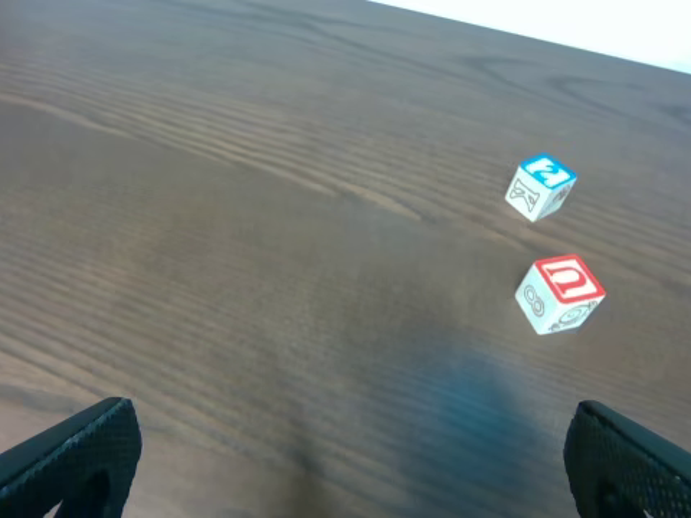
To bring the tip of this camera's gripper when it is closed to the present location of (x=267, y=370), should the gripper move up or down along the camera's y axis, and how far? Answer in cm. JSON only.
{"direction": "down", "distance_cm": 2.2}

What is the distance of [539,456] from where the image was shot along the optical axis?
8.54 inches

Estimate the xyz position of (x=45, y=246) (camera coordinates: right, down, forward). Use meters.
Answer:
(-0.175, -0.007, 0.272)

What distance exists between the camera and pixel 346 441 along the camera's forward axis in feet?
0.703

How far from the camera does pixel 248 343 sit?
243 mm

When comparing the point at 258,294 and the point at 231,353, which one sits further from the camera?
the point at 258,294

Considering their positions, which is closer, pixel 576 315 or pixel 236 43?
pixel 576 315

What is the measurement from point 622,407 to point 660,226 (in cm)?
16.3

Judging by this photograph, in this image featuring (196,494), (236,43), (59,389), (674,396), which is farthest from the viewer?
(236,43)

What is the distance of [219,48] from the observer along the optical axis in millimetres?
447

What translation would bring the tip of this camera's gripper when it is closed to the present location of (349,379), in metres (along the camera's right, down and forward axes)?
(0.002, 0.026, 0.139)

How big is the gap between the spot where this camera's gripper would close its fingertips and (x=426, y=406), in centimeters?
14.5

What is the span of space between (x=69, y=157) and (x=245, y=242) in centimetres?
14.9

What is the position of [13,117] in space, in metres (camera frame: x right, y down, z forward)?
(-0.250, -0.107, 0.350)

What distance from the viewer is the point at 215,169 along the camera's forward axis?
13.00 inches

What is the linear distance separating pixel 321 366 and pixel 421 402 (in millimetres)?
52

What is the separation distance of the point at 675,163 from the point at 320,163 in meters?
0.301

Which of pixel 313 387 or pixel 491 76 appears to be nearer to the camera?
pixel 313 387

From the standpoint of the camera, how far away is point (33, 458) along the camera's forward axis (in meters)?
0.067

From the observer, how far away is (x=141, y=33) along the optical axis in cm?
45.2

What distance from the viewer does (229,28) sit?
0.476m

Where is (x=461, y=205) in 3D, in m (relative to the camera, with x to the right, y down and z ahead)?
(0.081, -0.038, 0.328)

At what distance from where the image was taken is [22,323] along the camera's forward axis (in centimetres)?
23.9

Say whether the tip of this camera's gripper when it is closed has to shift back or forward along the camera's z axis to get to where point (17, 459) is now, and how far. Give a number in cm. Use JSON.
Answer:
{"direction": "back", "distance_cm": 2.9}

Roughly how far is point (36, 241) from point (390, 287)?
210mm

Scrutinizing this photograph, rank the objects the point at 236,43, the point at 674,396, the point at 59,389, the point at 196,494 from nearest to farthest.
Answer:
1. the point at 196,494
2. the point at 59,389
3. the point at 674,396
4. the point at 236,43

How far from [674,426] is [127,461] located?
256 mm
